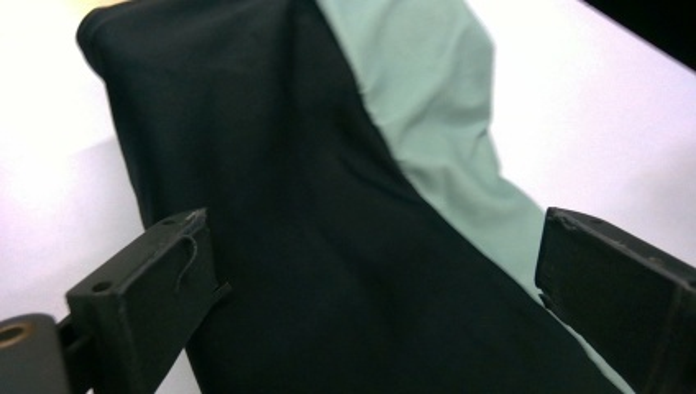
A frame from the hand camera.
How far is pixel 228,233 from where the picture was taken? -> ~10.4 cm
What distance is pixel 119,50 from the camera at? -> ~12.1 cm
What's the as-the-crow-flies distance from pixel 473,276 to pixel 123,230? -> ~15.0 cm
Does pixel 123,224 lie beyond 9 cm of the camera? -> Yes
